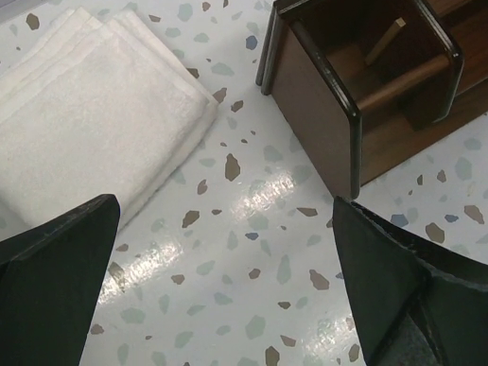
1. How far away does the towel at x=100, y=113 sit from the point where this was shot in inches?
12.6
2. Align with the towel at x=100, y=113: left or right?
left
